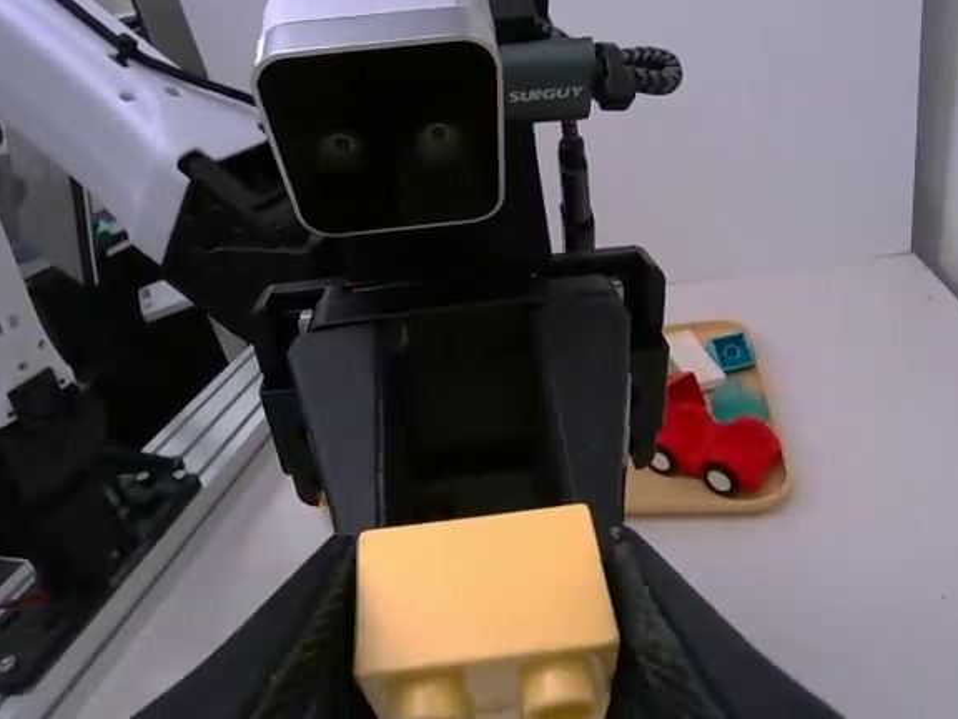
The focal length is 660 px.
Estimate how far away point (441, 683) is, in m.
0.079
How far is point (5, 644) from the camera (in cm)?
44.5
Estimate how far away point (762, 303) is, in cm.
71.3
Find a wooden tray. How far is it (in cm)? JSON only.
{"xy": [654, 495], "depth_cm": 48.5}
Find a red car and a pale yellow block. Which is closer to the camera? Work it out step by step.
Red car: pixel (732, 456), depth: about 46.5 cm
Pale yellow block: pixel (484, 611), depth: about 8.1 cm
Compare the depths: 8.1 < 46.5
Answer: pale yellow block
